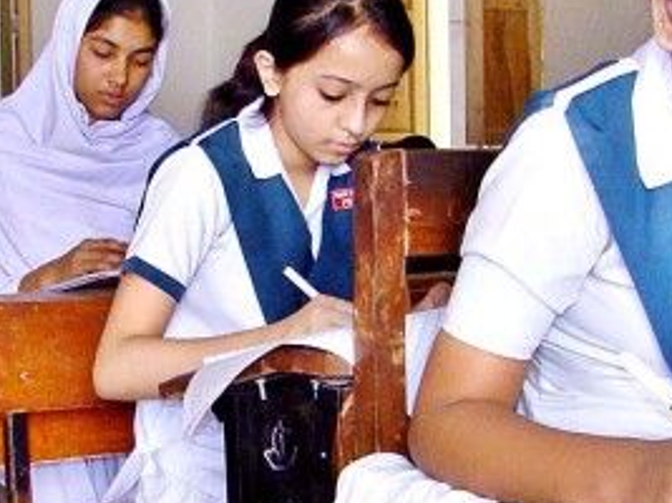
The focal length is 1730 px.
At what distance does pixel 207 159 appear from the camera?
227 centimetres

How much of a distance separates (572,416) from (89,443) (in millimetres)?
1212

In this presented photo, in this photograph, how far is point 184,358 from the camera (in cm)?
214

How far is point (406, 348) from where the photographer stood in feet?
5.16

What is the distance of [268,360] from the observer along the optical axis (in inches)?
67.3

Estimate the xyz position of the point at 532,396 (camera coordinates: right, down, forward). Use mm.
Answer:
(170, 126, 1493)

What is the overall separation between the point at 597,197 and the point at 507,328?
0.12 metres

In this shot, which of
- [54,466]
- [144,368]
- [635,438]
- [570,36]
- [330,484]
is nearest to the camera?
[635,438]

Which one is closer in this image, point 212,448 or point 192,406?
point 192,406

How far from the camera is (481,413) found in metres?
1.34

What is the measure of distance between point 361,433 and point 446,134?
774 cm

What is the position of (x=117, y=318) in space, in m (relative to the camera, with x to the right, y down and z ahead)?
(-0.28, 0.09, 2.22)

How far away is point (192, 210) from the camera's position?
2233 mm

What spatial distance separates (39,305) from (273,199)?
36 cm

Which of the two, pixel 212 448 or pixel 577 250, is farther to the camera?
pixel 212 448

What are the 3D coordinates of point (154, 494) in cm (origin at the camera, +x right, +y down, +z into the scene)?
(-23, 31, 222)

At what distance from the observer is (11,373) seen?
7.72 feet

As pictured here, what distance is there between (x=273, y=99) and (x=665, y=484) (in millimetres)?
1311

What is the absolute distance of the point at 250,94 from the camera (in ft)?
8.31

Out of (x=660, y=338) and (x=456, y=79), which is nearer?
(x=660, y=338)

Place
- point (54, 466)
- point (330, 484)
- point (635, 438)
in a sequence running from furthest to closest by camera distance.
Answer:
point (54, 466) > point (330, 484) > point (635, 438)

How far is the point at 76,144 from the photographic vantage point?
12.4 feet

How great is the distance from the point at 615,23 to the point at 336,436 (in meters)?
6.40
